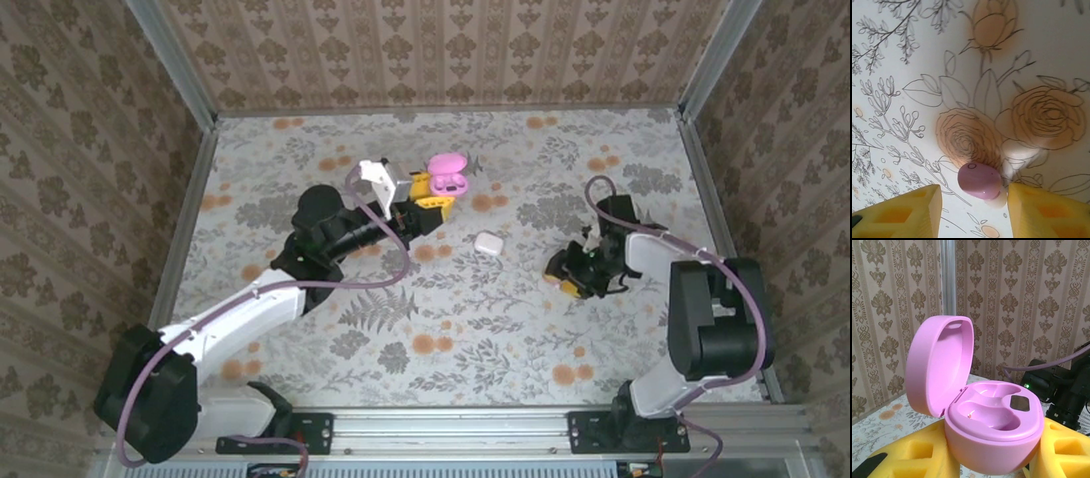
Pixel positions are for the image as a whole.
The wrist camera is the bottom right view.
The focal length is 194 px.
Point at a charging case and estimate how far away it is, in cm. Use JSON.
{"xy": [993, 435], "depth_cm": 6.7}
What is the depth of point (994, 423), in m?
0.082
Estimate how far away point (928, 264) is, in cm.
67.8
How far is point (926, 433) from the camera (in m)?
0.079
